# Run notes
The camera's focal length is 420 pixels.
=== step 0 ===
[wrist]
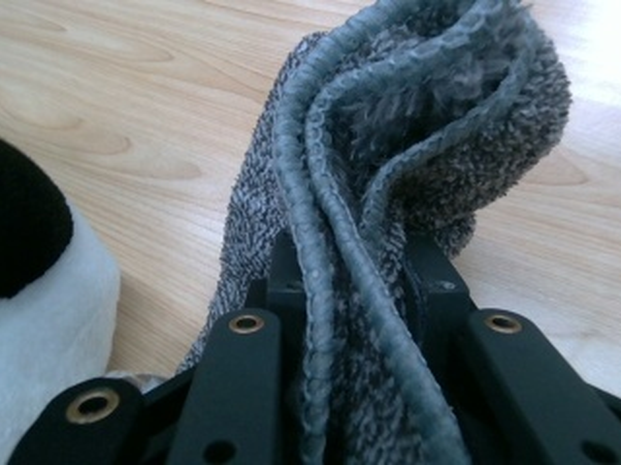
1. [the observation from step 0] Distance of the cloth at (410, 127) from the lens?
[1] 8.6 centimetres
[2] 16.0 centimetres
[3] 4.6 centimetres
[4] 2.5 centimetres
1
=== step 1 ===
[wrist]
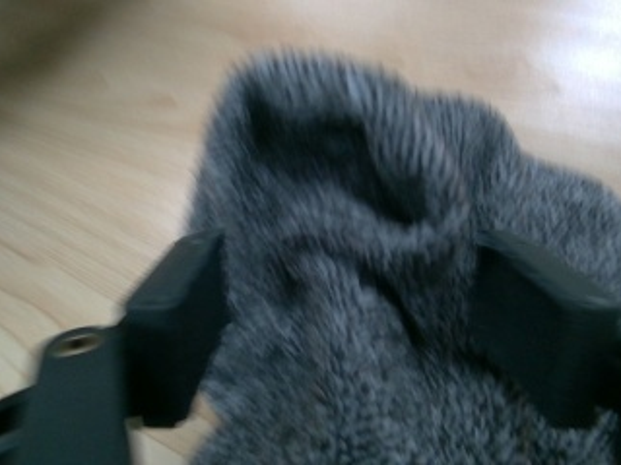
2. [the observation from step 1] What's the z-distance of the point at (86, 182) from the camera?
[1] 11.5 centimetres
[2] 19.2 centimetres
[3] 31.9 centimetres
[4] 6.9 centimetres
2
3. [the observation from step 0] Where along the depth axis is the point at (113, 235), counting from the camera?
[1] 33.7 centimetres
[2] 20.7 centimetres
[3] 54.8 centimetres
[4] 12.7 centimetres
2
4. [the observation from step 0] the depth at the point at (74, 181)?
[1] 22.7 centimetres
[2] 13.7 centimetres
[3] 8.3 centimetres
1
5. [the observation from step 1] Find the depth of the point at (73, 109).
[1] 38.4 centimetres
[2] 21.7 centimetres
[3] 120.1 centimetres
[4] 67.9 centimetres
2
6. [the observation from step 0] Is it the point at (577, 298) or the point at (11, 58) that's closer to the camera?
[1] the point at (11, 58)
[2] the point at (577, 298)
2
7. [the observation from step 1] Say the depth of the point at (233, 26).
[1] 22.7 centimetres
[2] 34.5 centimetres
1
